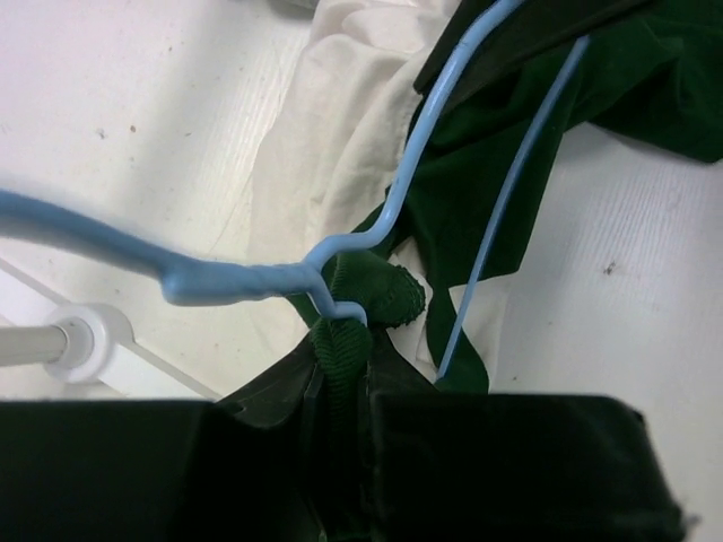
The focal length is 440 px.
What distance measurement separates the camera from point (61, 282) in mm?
345

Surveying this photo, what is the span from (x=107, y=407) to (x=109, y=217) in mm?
363

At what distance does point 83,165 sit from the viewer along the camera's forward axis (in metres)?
0.350

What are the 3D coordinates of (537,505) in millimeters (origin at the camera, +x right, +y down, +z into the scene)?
(12, 15, 30)

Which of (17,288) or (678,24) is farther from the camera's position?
(17,288)

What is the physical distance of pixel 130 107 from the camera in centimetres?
34.9

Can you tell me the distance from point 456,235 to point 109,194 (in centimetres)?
27.4

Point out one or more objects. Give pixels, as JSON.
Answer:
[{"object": "thin light-blue hanger", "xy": [243, 279]}]

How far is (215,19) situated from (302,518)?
0.379m

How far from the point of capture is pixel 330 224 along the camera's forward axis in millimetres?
238

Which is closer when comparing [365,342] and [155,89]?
[365,342]

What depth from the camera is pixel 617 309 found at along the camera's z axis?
297mm

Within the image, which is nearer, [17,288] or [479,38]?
[479,38]

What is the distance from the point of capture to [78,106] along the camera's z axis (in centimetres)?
35.4

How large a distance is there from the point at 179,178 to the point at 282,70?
11.5 centimetres

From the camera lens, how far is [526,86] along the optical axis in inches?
9.20

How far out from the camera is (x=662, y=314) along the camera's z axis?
294mm

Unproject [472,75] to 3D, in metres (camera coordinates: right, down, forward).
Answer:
(0.033, -0.061, 0.133)
